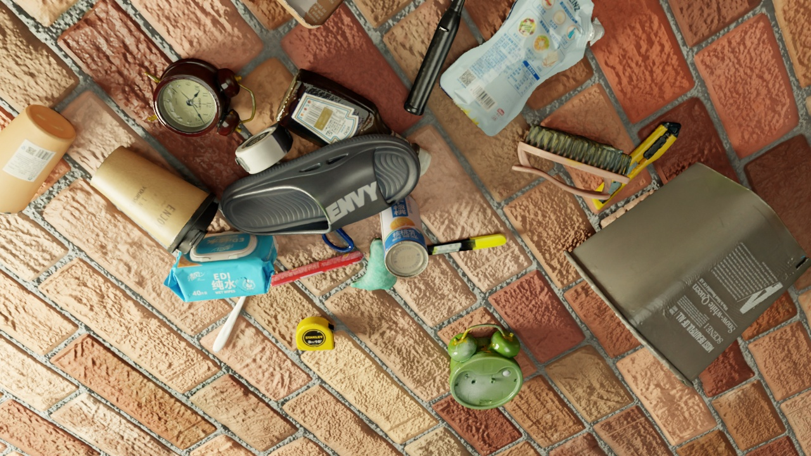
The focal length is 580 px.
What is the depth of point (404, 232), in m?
0.716
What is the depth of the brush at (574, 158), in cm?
74.8
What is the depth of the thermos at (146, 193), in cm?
72.5
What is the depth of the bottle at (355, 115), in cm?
71.7
